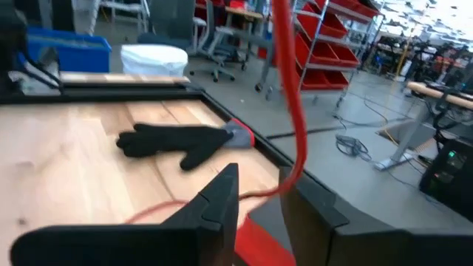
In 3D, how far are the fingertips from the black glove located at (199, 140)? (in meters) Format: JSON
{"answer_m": 0.295}

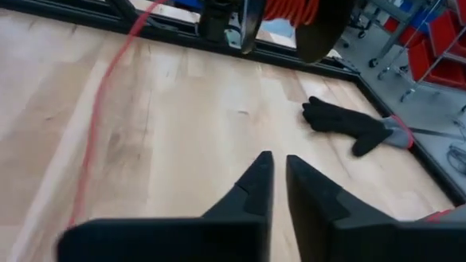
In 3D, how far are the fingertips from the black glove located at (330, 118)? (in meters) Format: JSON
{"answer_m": 0.351}

